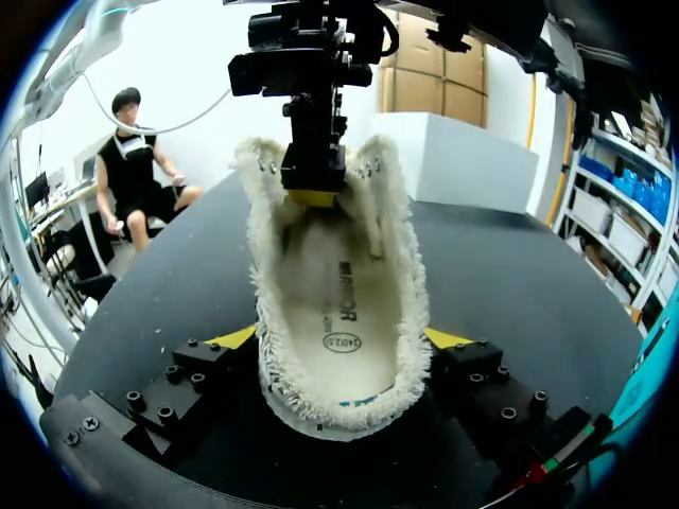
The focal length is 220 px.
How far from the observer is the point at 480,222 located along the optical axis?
11.45 inches

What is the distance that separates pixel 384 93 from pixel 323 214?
52.65 inches

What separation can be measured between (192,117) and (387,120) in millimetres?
1536

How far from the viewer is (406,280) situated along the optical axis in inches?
3.58

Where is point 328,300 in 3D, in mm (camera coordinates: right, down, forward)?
(-6, 26, 120)

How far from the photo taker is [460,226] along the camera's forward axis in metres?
0.27

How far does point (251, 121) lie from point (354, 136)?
702mm

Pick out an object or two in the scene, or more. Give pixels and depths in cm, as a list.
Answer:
- cream insole (340, 308): 11.6 cm

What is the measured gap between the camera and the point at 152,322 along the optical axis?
0.11 m

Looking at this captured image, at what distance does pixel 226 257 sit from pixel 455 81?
1.66 m

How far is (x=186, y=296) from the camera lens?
139 mm

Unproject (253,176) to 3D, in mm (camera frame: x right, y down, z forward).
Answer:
(-43, -38, 102)

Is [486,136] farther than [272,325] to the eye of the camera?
Yes

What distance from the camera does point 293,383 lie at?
7.1cm

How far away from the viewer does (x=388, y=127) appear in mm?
431

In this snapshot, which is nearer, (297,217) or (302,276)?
(302,276)

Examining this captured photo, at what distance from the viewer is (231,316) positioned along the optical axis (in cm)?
13.1
